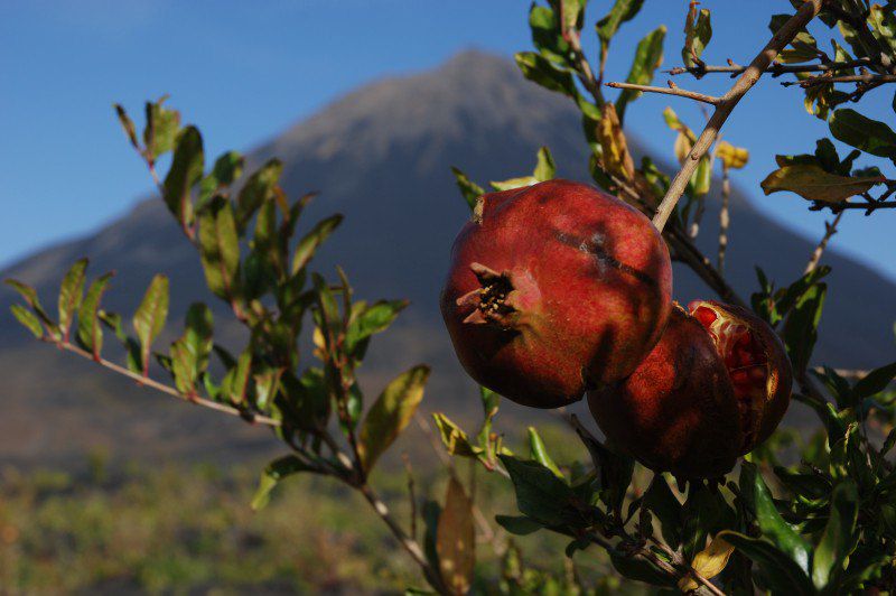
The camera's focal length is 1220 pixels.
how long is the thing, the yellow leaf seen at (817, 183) around 5.2 cm
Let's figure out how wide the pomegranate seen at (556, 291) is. roughly 8.0 cm
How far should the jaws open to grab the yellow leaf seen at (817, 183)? 1.5 cm or so.
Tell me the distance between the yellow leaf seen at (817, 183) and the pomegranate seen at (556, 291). Straight line: 17.5 cm.
